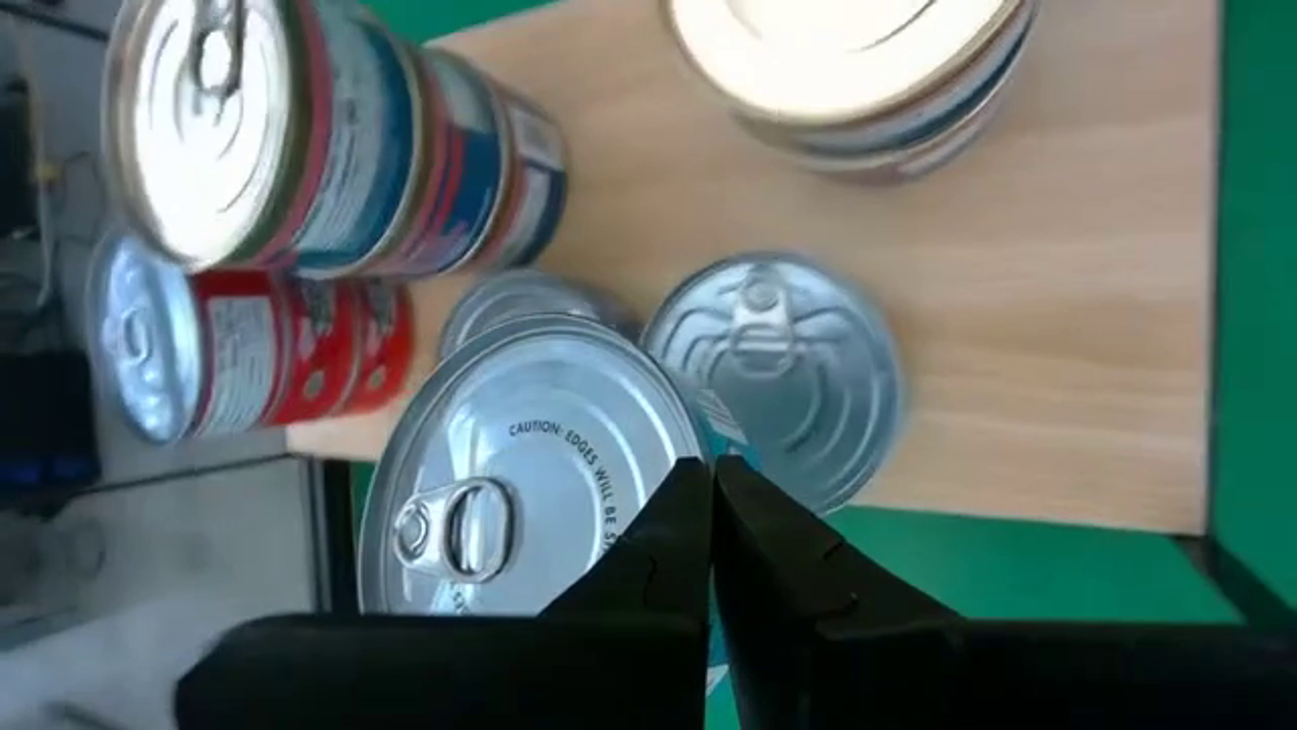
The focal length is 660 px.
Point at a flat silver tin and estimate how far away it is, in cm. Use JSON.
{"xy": [777, 398], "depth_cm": 20.6}
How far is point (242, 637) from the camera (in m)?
0.034
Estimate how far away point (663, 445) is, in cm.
12.5
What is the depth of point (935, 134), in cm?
16.6
